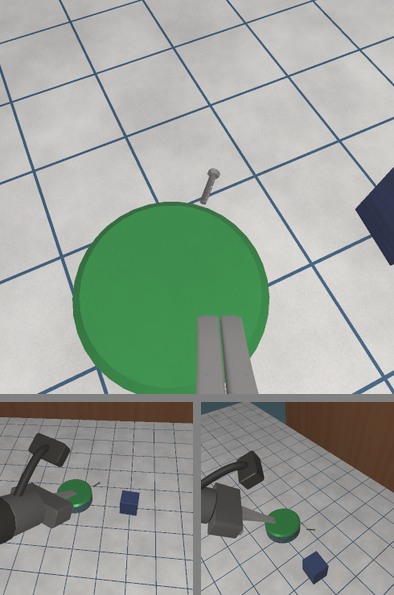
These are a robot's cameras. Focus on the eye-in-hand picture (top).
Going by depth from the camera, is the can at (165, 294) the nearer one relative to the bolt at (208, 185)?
Yep.

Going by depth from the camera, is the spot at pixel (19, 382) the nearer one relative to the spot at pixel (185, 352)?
Nope.

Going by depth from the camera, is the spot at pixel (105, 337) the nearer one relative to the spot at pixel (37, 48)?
Yep.

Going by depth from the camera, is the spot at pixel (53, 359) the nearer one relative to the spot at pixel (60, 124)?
Yep.

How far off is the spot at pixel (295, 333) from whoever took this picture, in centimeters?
18.7 cm.

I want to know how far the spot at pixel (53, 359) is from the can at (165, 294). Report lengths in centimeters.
6.9 cm.

